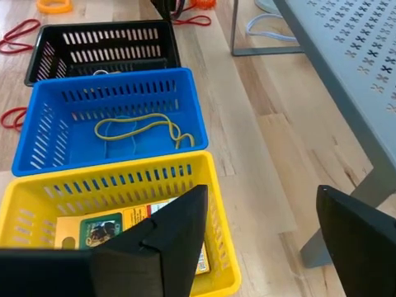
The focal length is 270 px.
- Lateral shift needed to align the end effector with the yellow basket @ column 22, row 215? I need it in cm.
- 16.7 cm left
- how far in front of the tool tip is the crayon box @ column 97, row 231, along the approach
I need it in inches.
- 3.5 in
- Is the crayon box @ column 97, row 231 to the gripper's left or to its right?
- left
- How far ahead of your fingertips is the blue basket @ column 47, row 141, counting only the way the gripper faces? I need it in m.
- 0.138 m
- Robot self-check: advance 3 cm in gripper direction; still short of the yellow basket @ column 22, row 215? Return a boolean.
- true
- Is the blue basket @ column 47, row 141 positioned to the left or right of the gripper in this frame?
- left
